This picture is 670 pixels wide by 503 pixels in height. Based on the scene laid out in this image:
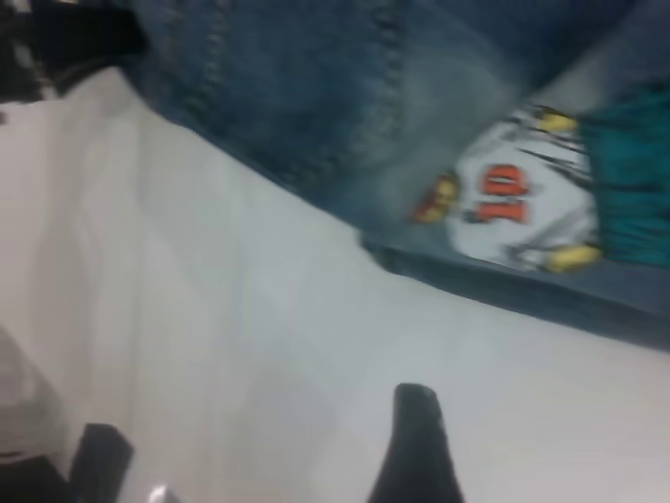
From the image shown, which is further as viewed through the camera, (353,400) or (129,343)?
(129,343)

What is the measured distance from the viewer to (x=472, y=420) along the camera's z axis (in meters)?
0.307

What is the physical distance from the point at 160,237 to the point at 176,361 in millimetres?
89

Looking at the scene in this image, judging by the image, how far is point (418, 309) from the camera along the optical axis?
324mm

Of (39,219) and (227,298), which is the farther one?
(39,219)

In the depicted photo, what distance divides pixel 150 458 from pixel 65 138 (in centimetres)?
27.1

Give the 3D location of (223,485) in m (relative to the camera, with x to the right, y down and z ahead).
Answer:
(-0.070, 0.152, 0.426)

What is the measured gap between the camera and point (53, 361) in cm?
56.7

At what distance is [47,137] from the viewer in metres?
0.559

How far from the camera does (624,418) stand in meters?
0.262

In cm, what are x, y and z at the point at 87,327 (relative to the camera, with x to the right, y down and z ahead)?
(-19.9, 5.8, 52.8)

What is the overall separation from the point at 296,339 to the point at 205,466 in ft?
0.418

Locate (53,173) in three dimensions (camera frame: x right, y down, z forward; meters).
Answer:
(-0.238, -0.072, 0.555)

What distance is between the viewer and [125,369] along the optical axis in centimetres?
49.5

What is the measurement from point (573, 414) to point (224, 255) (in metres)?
0.234

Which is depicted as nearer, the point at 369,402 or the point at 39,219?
the point at 369,402

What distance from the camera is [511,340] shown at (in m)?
0.293

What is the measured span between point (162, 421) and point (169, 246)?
128mm

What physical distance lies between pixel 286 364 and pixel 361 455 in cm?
7.1

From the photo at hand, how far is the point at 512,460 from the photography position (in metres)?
0.293

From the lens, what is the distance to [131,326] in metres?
0.487
